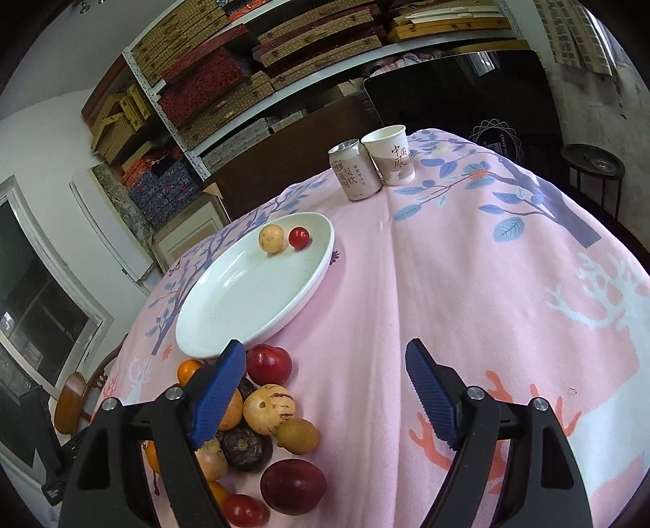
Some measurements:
What's the as-the-crow-flies distance from the surface at 230,321 to the surface at 183,95 (cm)? -> 114.5 centimeters
In this picture, how far from the camera is the surface at 204,191 (cm)? -> 113.0 centimeters
distance the surface at 362,237 and the surface at 261,468
Measure in cm. -> 27.0 centimeters
I want to know how far the surface at 261,468 is from the camera. Measure in cm. -> 14.7 centimeters
Has the surface at 183,95 got more than 170 centimeters of space between it and the camera? (Y/N) -> N
Determine whether the surface at 230,321 is positioned farther from the camera than the surface at 441,94. (Y/N) -> N
Along the camera's depth axis, how much farther is the surface at 362,237 than the surface at 375,458 (cm)? -> 18.4 centimeters
